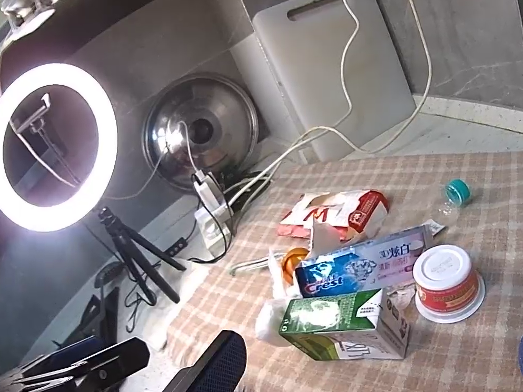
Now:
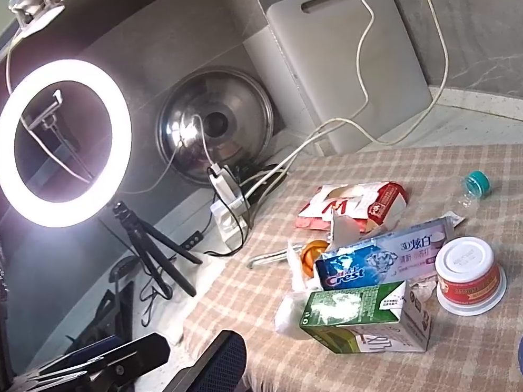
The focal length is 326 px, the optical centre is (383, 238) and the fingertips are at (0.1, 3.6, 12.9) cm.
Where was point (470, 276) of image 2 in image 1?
[447, 283]
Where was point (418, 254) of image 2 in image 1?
[397, 262]
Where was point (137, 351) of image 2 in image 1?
[118, 356]
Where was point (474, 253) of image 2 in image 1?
[451, 261]
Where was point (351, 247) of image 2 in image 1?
[330, 255]
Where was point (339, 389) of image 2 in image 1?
out of view
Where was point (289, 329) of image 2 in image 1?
[269, 335]
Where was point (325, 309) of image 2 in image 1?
[304, 316]
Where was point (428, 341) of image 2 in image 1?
[406, 349]
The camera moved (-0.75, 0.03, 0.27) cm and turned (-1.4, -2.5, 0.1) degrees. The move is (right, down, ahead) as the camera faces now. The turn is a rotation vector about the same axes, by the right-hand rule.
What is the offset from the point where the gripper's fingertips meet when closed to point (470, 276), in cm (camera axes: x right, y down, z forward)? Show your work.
In image 1: (447, 283)
Lens distortion: small
Corrected for the turn = (447, 283) rotated by (1.4, 2.5, -0.1) degrees = (462, 275)
Disparity in x = 462 - 470 = -8 px, too small to triangulate
Estimated depth ≈ 27.7 cm
Right of the camera ≈ 7.6 cm
Down from the camera ≈ 3.3 cm
Offset = (right, down, depth) - fingertips = (7.6, 3.3, 27.7) - (0.1, 3.6, 12.9) = (7.5, -0.3, 14.8) cm
Would closing now pinch that exact spot? no
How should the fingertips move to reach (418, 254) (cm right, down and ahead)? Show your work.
In image 1: (397, 262)
Lens distortion: small
Corrected for the turn = (397, 262) rotated by (1.4, 2.5, -0.1) degrees = (411, 254)
Disparity in x = 411 - 418 = -7 px, too small to triangulate
Estimated depth ≈ 34.0 cm
Right of the camera = (x - centre x) * depth / focal length = (418 - 383) * 34.0 / 326 = 3.7 cm
Down from the camera = (y - centre y) * depth / focal length = (254 - 238) * 34.0 / 326 = 1.7 cm
Offset = (right, down, depth) - fingertips = (3.7, 1.7, 34.0) - (0.1, 3.6, 12.9) = (3.6, -1.9, 21.1) cm
Would closing now pinch that exact spot? no
